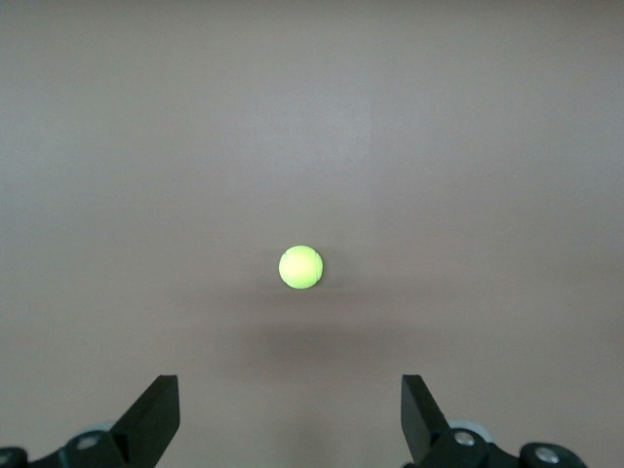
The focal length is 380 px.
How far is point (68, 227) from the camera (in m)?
0.62
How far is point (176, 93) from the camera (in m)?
0.59
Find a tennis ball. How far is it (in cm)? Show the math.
Pixel: (300, 268)
Opposite edges: (278, 267), (323, 267)
Size in pixels = 323 - 278 = 45 px
True size ~ 6.8 cm
Depth = focal length * true size / size in pixels = 380 * 6.8 / 45 = 57.4 cm
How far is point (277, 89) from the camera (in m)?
0.58
